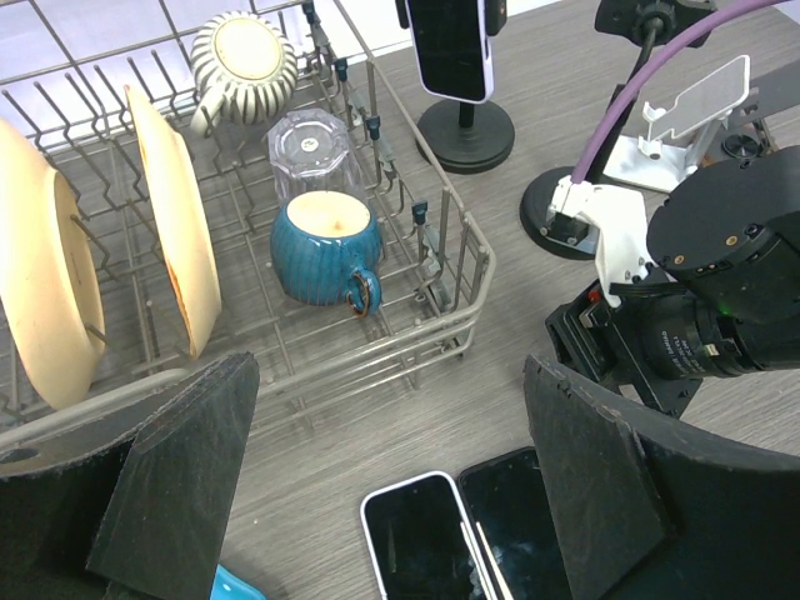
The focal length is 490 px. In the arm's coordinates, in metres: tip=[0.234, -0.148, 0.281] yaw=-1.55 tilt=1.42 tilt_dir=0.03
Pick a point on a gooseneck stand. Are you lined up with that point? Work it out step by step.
Gooseneck stand: at (470, 136)
Where the gripper would land if lowered vertically: (407, 501)
Offset right in the picture ≈ 0.074 m
Offset up in the picture ≈ 0.373 m
Picture right, in the arm's axes = (cos(yaw), sin(yaw)) = (cos(-1.55), sin(-1.55)) = (0.021, -1.000)
Picture up, in the arm's axes = (-sin(yaw), cos(yaw)) = (1.000, 0.021)
Move = offset right * picture right + offset up * picture up = 0.074 * (0.021, -1.000) + 0.373 * (1.000, 0.021) = (0.375, -0.066) m
New position = tip + move = (0.234, -0.148) + (0.375, -0.066) = (0.609, -0.214) m
Distance to move = sqrt(0.375^2 + (-0.066)^2) = 0.381 m
Lined up (within 0.02 m)? 0.381 >= 0.02, so no
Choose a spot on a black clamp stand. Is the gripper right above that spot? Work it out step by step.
Black clamp stand: at (651, 24)
Where the gripper would land if lowered vertically: (407, 501)
Offset right in the picture ≈ 0.173 m
Offset up in the picture ≈ 0.268 m
Picture right, in the arm's axes = (cos(yaw), sin(yaw)) = (cos(-1.55), sin(-1.55)) = (0.021, -1.000)
Picture up, in the arm's axes = (-sin(yaw), cos(yaw)) = (1.000, 0.021)
Move = offset right * picture right + offset up * picture up = 0.173 * (0.021, -1.000) + 0.268 * (1.000, 0.021) = (0.272, -0.167) m
New position = tip + move = (0.234, -0.148) + (0.272, -0.167) = (0.506, -0.315) m
Distance to move = sqrt(0.272^2 + (-0.167)^2) = 0.319 m
Lined up (within 0.02 m)? 0.319 >= 0.02, so no
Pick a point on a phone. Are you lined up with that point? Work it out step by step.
Phone: at (448, 28)
Where the gripper would land if lowered vertically: (407, 501)
Offset right in the picture ≈ 0.040 m
Offset up in the picture ≈ 0.341 m
Picture right, in the arm's axes = (cos(yaw), sin(yaw)) = (cos(-1.55), sin(-1.55)) = (0.021, -1.000)
Picture up, in the arm's axes = (-sin(yaw), cos(yaw)) = (1.000, 0.021)
Move = offset right * picture right + offset up * picture up = 0.040 * (0.021, -1.000) + 0.341 * (1.000, 0.021) = (0.342, -0.033) m
New position = tip + move = (0.234, -0.148) + (0.342, -0.033) = (0.576, -0.181) m
Distance to move = sqrt(0.342^2 + (-0.033)^2) = 0.344 m
Lined up (within 0.02 m)? 0.344 >= 0.02, so no
